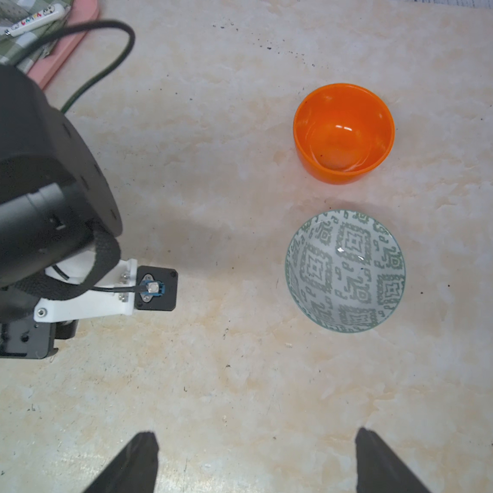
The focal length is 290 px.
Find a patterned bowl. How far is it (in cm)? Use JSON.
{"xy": [344, 256], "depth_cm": 31.2}
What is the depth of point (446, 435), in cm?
29.2
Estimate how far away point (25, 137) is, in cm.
9.0
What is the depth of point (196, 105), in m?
0.38
